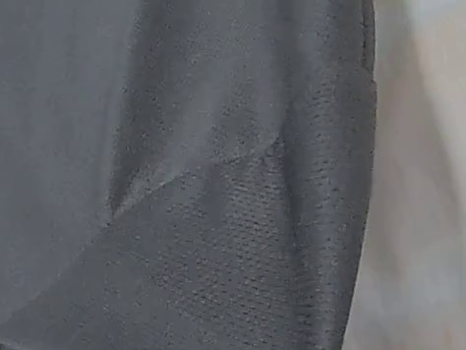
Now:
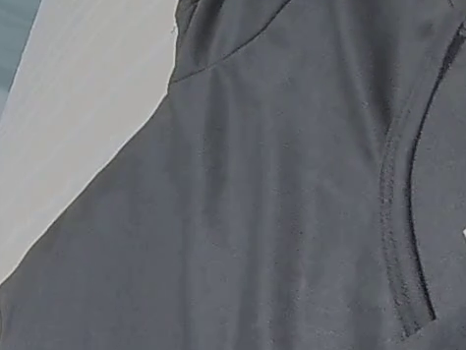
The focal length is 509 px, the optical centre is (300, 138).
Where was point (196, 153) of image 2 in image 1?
out of view
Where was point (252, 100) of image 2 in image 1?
out of view
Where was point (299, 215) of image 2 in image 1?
out of view
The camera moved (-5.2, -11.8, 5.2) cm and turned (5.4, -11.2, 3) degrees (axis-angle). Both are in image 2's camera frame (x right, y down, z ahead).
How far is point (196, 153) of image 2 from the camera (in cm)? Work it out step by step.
In image 1: out of view, so can't triangulate
Estimated depth ≈ 32.4 cm
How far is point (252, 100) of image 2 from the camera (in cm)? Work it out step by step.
In image 1: out of view, so can't triangulate
Estimated depth ≈ 30.0 cm
